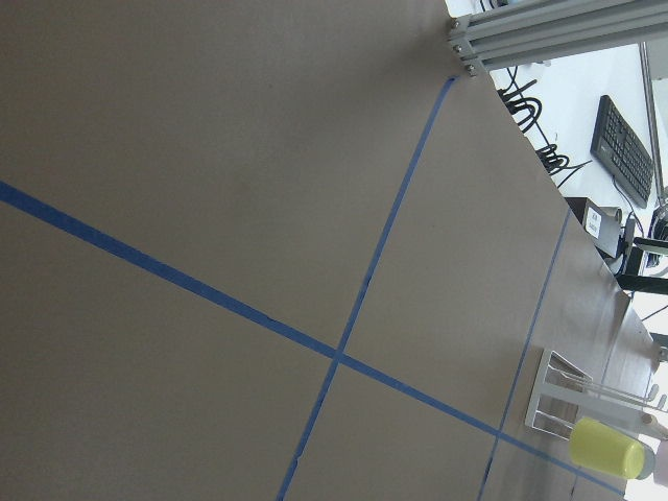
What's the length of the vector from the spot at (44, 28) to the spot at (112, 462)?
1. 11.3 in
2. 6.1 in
1. 11.3 in
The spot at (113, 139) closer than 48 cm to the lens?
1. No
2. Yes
2. Yes
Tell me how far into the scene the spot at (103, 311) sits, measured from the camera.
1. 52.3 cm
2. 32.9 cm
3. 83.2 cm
2. 32.9 cm
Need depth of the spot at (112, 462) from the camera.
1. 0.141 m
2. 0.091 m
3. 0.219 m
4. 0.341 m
4. 0.341 m
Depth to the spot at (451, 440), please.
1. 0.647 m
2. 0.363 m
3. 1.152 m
1. 0.647 m
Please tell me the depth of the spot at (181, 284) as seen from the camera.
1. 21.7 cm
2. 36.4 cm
2. 36.4 cm
